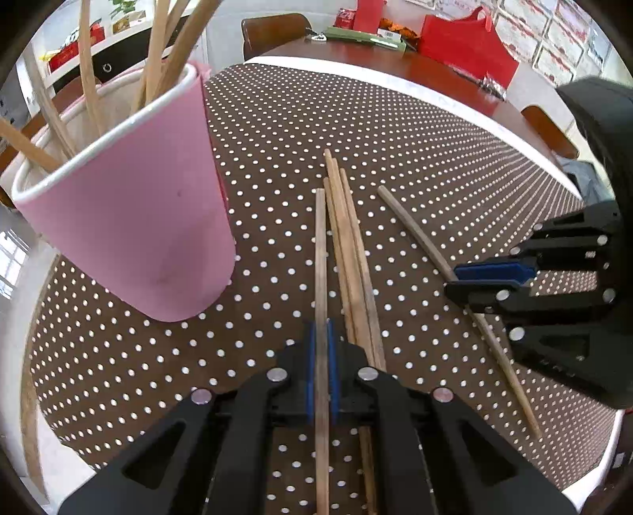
If I'm looking through this camera, how far away is point 457,176?
(A) 20.8 cm
(B) 10.2 cm
(C) 2.5 cm
(D) 5.0 cm
Answer: A
does the camera sit more than 60 cm from point 376,107
(A) Yes
(B) No
Answer: B
which is nearer, point 345,302 or point 147,238
(A) point 147,238
(B) point 345,302
Answer: A
Give the depth of point 489,211 relative to the camera.
(A) 5.9 cm
(B) 8.7 cm
(C) 19.1 cm
(D) 12.9 cm
Answer: C
What is the distance between the camera and point 468,177?
(A) 70.9 cm
(B) 20.9 cm
(C) 38.5 cm
Answer: B
Work out how far point 468,177 is from point 457,176.
(A) 6.6 cm
(B) 3.2 cm
(C) 13.4 cm
(D) 1.6 cm
Answer: D
From the camera, how far is point 452,240?
(A) 16.6 cm
(B) 7.0 cm
(C) 10.8 cm
Answer: A
